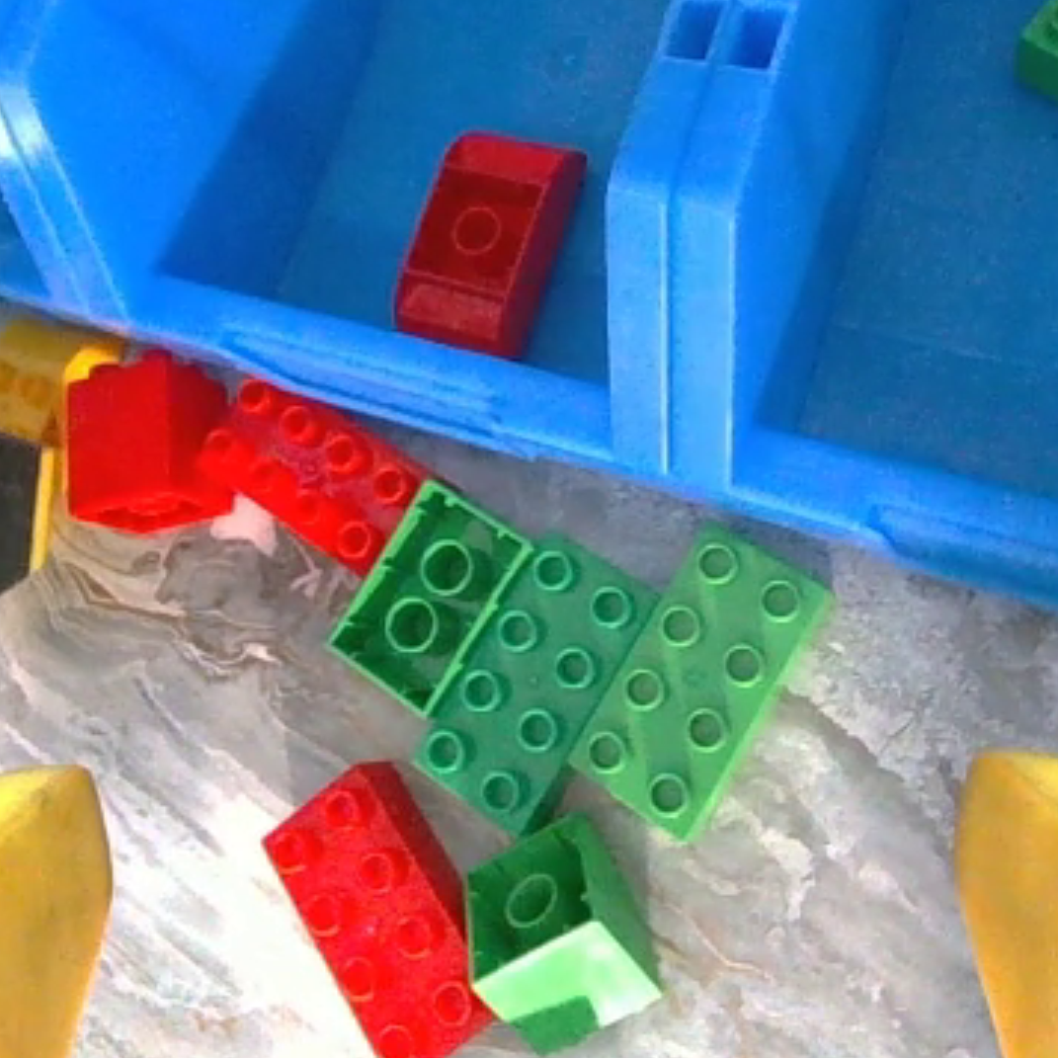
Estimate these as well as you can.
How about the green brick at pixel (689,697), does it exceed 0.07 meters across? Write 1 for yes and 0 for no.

0

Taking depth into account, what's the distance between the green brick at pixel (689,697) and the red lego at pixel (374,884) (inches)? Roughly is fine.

3 inches.

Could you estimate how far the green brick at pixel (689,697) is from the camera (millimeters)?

254 millimeters.

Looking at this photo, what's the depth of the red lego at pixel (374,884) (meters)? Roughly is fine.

0.26 meters.

